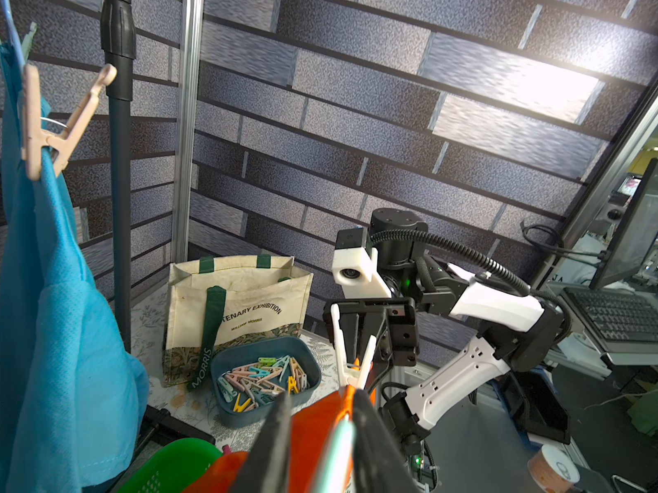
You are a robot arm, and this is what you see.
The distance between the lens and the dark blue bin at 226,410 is 21.1 in.
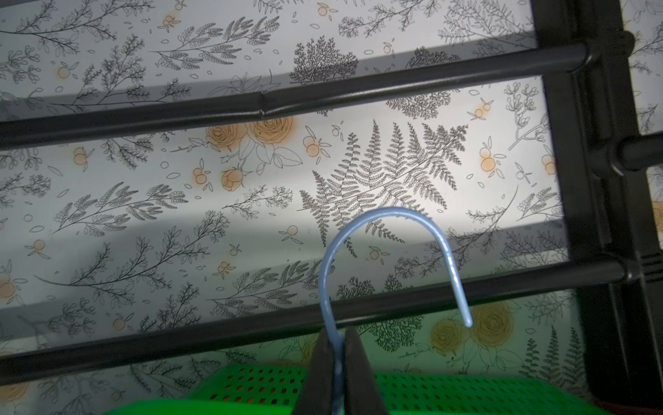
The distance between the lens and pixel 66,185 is 7.6 in.
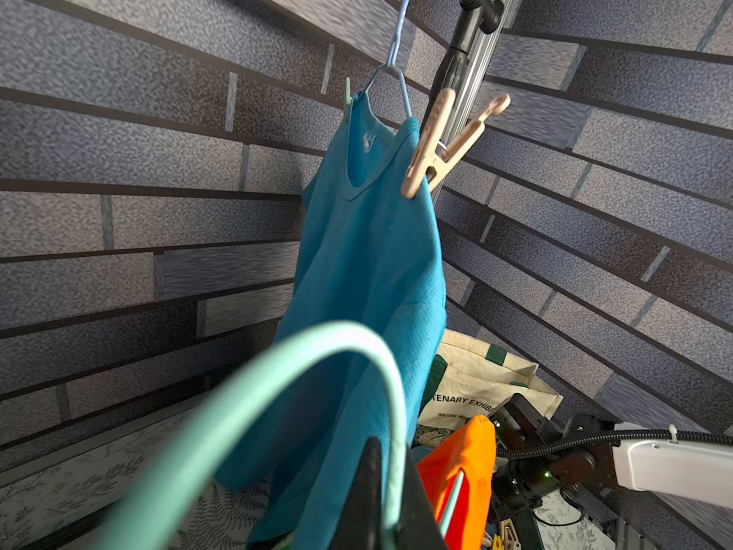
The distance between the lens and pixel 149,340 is 20.9 in.
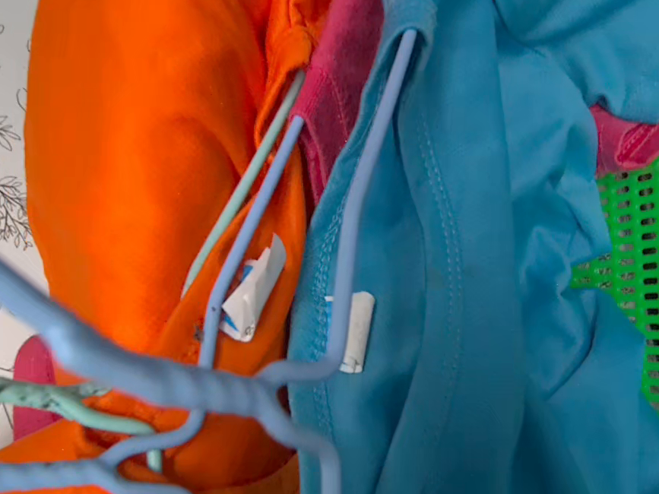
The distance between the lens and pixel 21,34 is 9.0 in.
